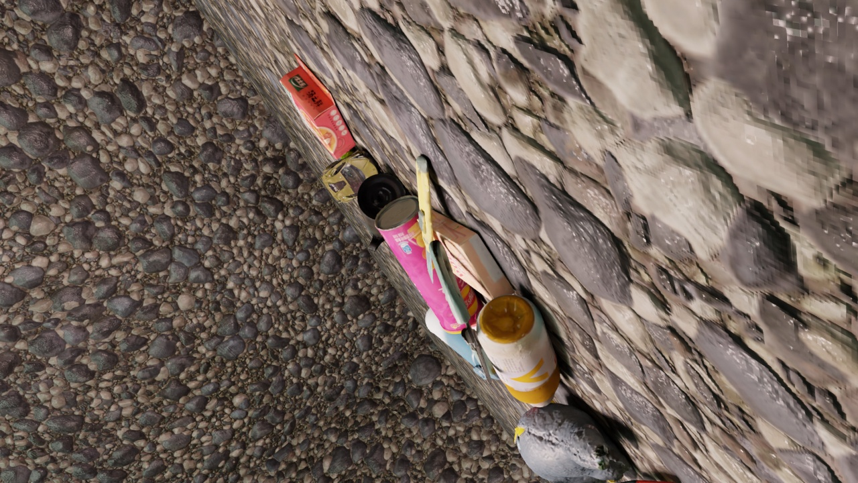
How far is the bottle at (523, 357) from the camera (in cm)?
67.3
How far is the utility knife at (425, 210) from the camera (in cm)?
69.5
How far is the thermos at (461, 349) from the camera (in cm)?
98.1
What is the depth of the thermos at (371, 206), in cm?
96.4
